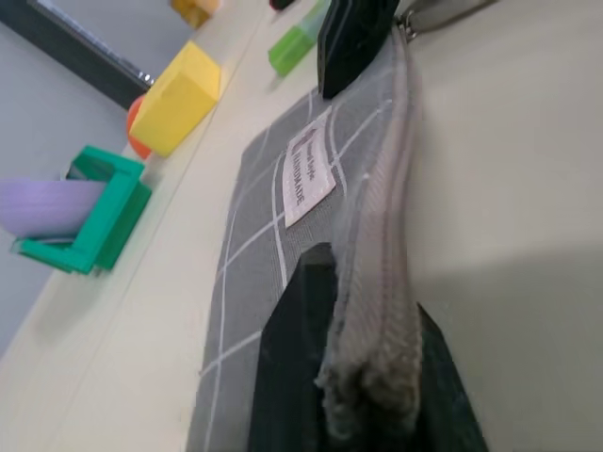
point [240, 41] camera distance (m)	0.461
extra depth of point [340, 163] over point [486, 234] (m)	0.029
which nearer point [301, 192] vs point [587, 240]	point [587, 240]
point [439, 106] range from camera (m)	0.140
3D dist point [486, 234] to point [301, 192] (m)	0.068
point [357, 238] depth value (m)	0.077
